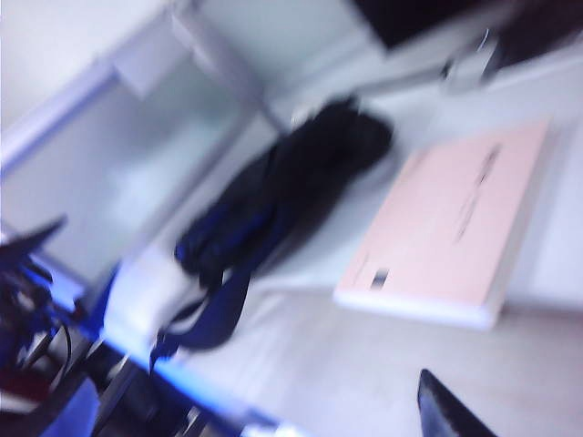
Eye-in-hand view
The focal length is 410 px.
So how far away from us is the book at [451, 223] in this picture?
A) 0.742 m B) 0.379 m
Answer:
B
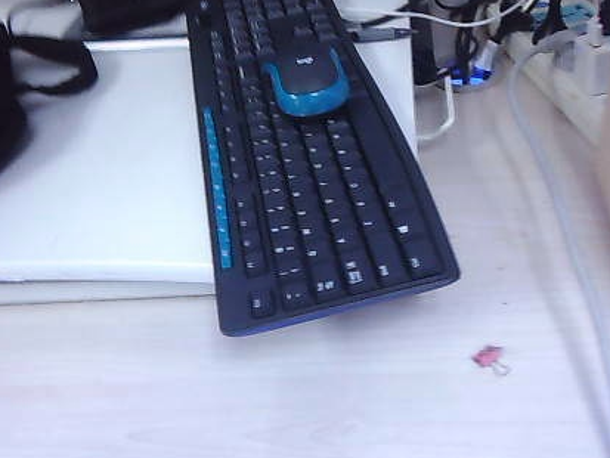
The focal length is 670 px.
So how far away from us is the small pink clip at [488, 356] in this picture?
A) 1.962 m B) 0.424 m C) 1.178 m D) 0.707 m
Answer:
B
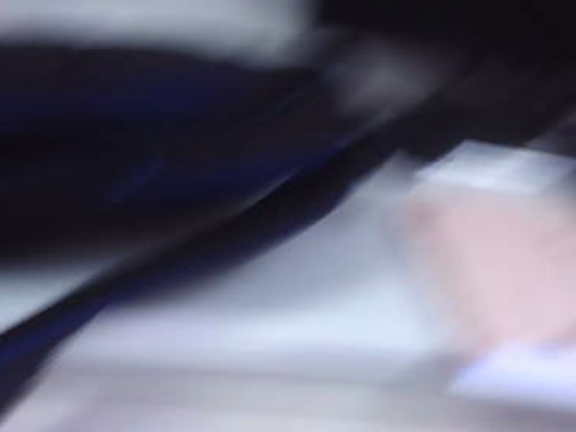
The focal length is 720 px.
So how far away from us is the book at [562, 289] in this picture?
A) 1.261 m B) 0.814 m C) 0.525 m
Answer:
C
